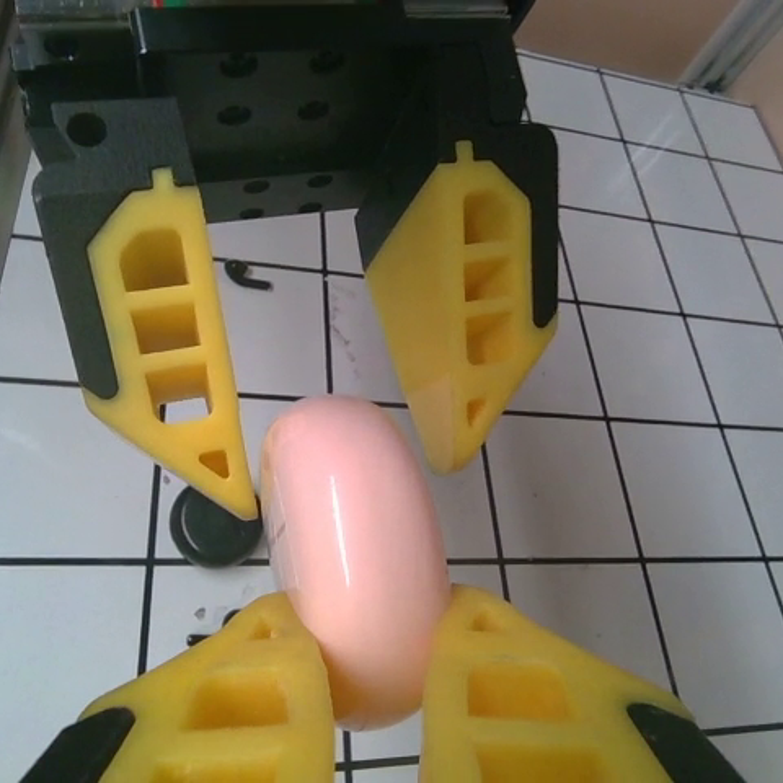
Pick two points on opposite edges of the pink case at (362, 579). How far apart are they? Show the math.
Real span ≈ 4.3 cm
Endpoints: (322, 397), (394, 723)
Span in the image = √((394 − 322)² + (723 − 397)²) = 334 px
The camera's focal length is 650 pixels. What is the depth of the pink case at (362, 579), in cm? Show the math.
Depth = focal length × real span / span in the image = 650 × 4.3 / 334 = 8.4 cm
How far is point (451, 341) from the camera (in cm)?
12.6
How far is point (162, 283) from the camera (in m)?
0.12
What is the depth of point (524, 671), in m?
0.07
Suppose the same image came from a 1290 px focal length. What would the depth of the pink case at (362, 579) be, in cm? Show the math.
Depth = focal length × real span / span in the image = 1290 × 4.3 / 334 = 16.6 cm
